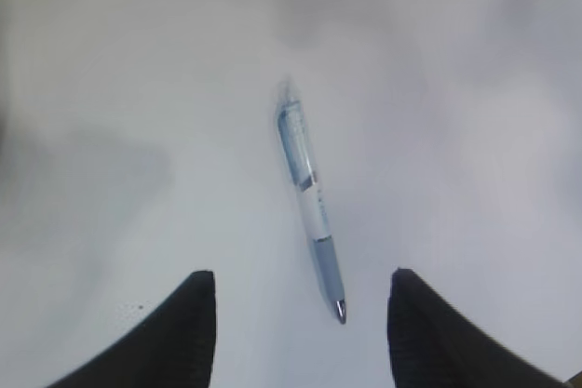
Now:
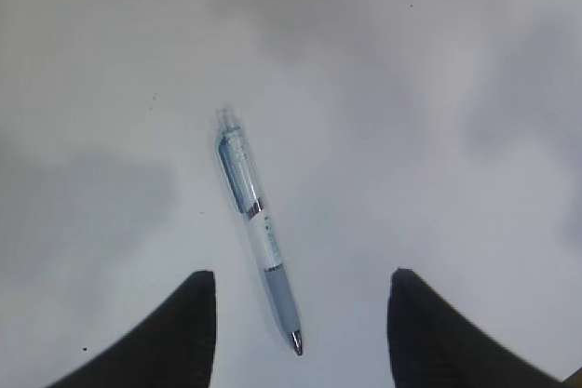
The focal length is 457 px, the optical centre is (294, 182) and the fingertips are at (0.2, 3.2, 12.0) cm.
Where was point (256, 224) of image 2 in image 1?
[309, 197]
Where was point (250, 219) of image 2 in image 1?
[304, 191]
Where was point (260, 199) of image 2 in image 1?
[314, 173]
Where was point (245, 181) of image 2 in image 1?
[301, 155]
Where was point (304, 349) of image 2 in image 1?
[347, 319]
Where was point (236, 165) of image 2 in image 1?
[294, 138]
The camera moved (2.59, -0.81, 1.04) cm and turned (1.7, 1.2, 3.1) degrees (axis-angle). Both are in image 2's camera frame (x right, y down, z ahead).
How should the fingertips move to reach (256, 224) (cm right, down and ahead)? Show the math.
In image 1: (309, 197)
Lens distortion: small
Corrected for the turn = (309, 197) rotated by (-1.7, -1.2, -3.1) degrees = (301, 210)
Parallax in x = 301 − 256 = 45 px
Pixels from centre = 301 − 294 = 7 px
Depth = (focal length × move right − pixels from centre × move ahead) ÷ parallax = (457 × 2.59 − 7 × 1.04) ÷ 45 = (1183.63 − 7.28) ÷ 45 = 1176.35 ÷ 45 = 26.1 cm
Right of the camera = (x − centre x) × depth ÷ focal length = (256 − 294) × 26.1 ÷ 457 = -2.2 cm
Down from the camera = (y − centre y) × depth ÷ focal length = (224 − 182) × 26.1 ÷ 457 = 2.4 cm
From the fingertips = (right, down, depth) − fingertips = (-2.2, 2.4, 26.1) − (0.2, 3.2, 12.0) = (-2.4, -0.8, 14.1) cm
Between the fingers? no
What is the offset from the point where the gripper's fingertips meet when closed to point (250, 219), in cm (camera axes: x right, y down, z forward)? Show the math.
In image 1: (304, 191)
Lens distortion: small
Corrected for the turn = (304, 191) rotated by (-1.7, -1.2, -3.1) degrees = (295, 204)
Parallax in x = 295 − 250 = 45 px
Pixels from centre = 295 − 294 = 1 px
Depth = (focal length × move right − pixels from centre × move ahead) ÷ parallax = (457 × 2.59 − 1 × 1.04) ÷ 45 = (1183.63 − 1.04) ÷ 45 = 1182.59 ÷ 45 = 26.3 cm
Right of the camera = (x − centre x) × depth ÷ focal length = (250 − 294) × 26.3 ÷ 457 = -2.5 cm
Down from the camera = (y − centre y) × depth ÷ focal length = (219 − 182) × 26.3 ÷ 457 = 2.1 cm
From the fingertips = (right, down, depth) − fingertips = (-2.5, 2.1, 26.3) − (0.2, 3.2, 12.0) = (-2.7, -1.1, 14.3) cm
Between the fingers? no
